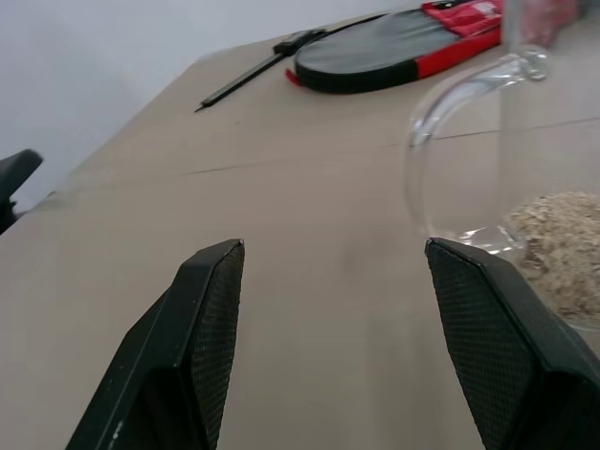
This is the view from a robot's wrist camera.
Q: Tell me which of the spot at pixel (208,417) and the spot at pixel (442,17) is more distant from the lens.
A: the spot at pixel (442,17)
Q: does the spot at pixel (362,90) sit further than 80 centimetres away from the lens
Answer yes or no.
A: no
Q: Estimate how far the spot at pixel (563,294) lies from the spot at pixel (208,417) in the physical scene. (Unit: cm)
A: 11.1 centimetres
Q: The spot at pixel (563,294) or the spot at pixel (188,280): which one is farther away from the camera?
A: the spot at pixel (563,294)
Q: Next: the spot at pixel (495,274) or the spot at pixel (277,64), which is closer to the camera?
A: the spot at pixel (495,274)
